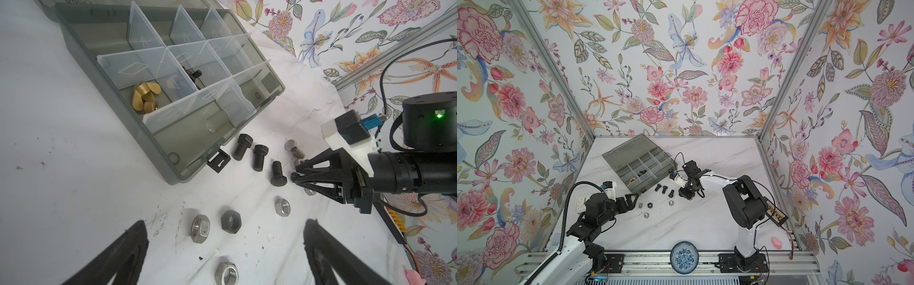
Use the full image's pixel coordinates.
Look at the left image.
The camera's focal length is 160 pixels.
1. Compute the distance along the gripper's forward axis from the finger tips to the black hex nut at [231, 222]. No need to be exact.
Approx. 77 millimeters.
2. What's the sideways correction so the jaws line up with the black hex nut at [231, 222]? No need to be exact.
Something like 8 millimeters to the right.
